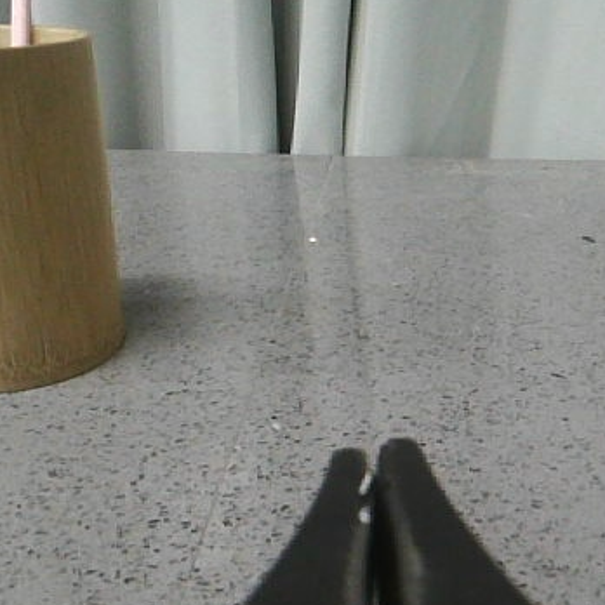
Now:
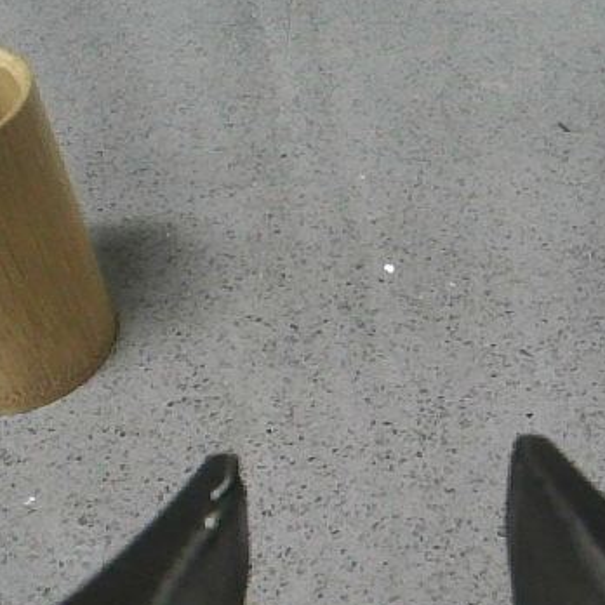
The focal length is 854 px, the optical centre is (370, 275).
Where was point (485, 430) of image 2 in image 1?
[515, 427]
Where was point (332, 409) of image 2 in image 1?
[345, 405]
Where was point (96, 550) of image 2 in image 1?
[62, 496]
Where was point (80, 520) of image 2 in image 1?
[50, 473]
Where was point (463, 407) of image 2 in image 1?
[490, 410]
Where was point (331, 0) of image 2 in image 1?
[365, 166]
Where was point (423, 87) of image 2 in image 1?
[449, 213]
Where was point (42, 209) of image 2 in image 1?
[76, 144]
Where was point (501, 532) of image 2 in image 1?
[535, 505]
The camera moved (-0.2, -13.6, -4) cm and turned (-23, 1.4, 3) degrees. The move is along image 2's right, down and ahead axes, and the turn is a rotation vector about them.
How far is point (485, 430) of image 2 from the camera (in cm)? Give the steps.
In image 1: (515, 427)
Lens distortion: small
Corrected for the turn = (515, 427) rotated by (23, -1.4, -3) degrees = (494, 72)
Parallax in y = 72 − 430 = -358 px
Pixels from centre = 72 − 275 = -203 px
Depth = (focal length × move down − pixels from centre × move ahead) ÷ parallax = (854 × (-13.6) − (-203) × (-4)) ÷ (-358) = (-11614.4 − 812) ÷ (-358) = -12426.4 ÷ (-358) = 34.7 cm
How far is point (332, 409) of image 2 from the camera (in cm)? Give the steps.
In image 1: (345, 405)
Lens distortion: small
Corrected for the turn = (345, 405) rotated by (23, -1.4, -3) degrees = (321, 58)
Parallax in y = 58 − 409 = -351 px
Pixels from centre = 58 − 275 = -217 px
Depth = (focal length × move down − pixels from centre × move ahead) ÷ parallax = (854 × (-13.6) − (-217) × (-4)) ÷ (-351) = (-11614.4 − 868) ÷ (-351) = -12482.4 ÷ (-351) = 35.6 cm
